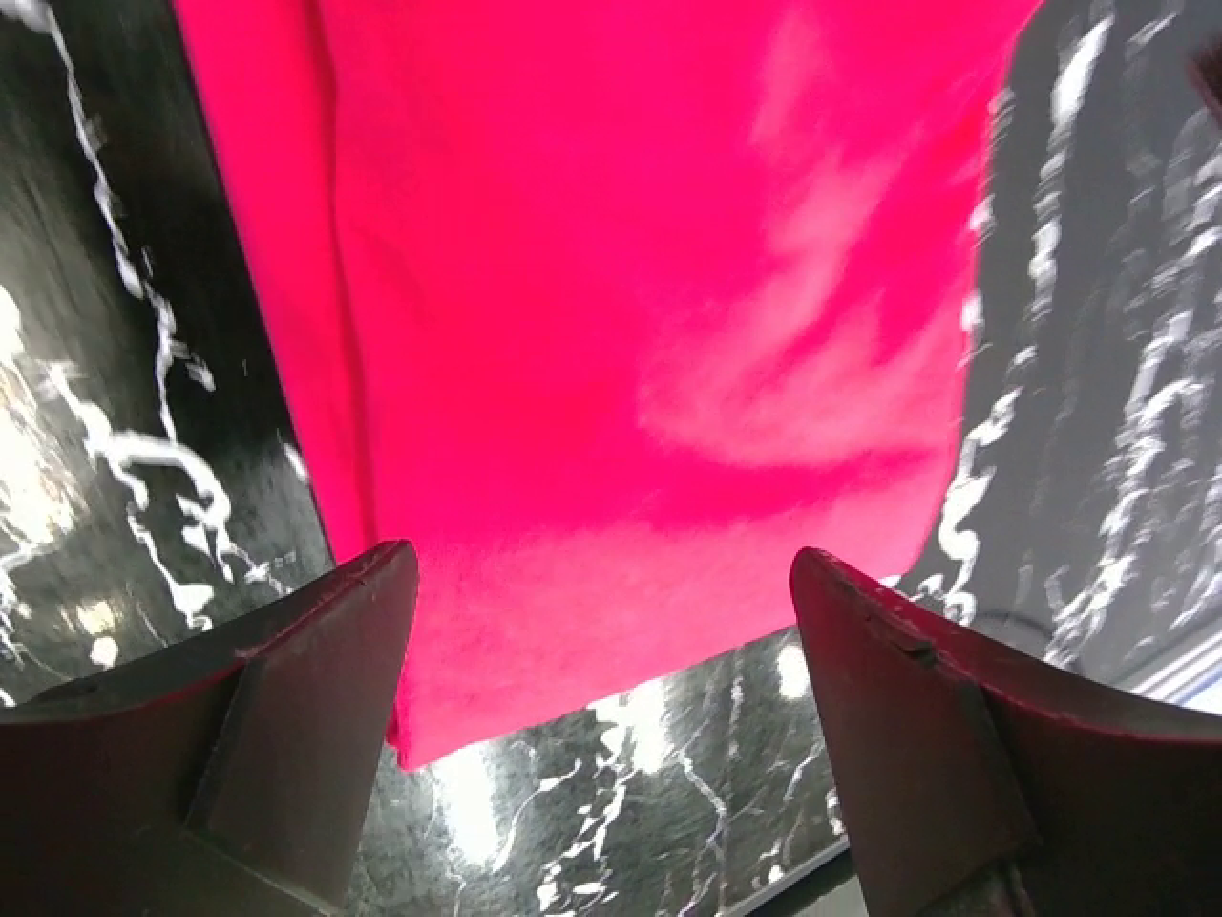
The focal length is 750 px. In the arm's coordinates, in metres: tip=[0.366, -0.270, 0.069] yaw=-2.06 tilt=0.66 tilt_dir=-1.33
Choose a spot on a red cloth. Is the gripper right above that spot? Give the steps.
Red cloth: at (613, 272)
Where the gripper would land: (529, 488)
Offset right in the image ≈ 0.021 m
Offset up in the image ≈ 0.050 m
Image right, in the arm's axes = (cos(yaw), sin(yaw)) = (cos(-2.06), sin(-2.06)) = (-0.470, -0.883)
Image up, in the arm's axes = (-sin(yaw), cos(yaw)) = (0.883, -0.470)
Move = offset right * image right + offset up * image up = 0.021 * (-0.470, -0.883) + 0.050 * (0.883, -0.470) = (0.034, -0.042) m
Target = tip + move = (0.366, -0.270) + (0.034, -0.042) = (0.400, -0.312) m
Length of the move = sqrt(0.034^2 + (-0.042)^2) = 0.054 m
Lined up (within 0.02 m)? 0.054 >= 0.02, so no
